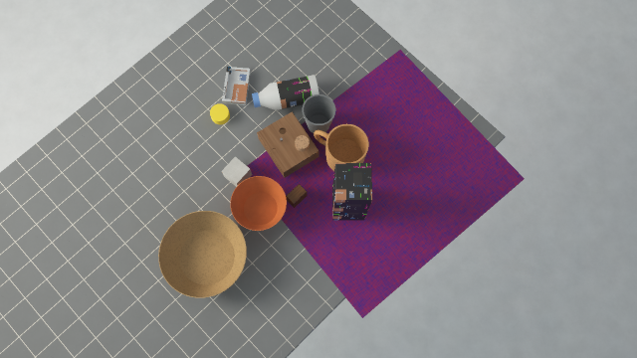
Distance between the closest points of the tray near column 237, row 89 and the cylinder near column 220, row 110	0.4 in
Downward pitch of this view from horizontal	74 deg
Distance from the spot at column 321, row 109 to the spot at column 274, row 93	4.1 in
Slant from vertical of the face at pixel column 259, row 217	90 deg
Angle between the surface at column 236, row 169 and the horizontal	0 deg
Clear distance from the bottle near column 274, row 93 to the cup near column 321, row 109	0.5 in
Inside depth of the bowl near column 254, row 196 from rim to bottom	1.8 in
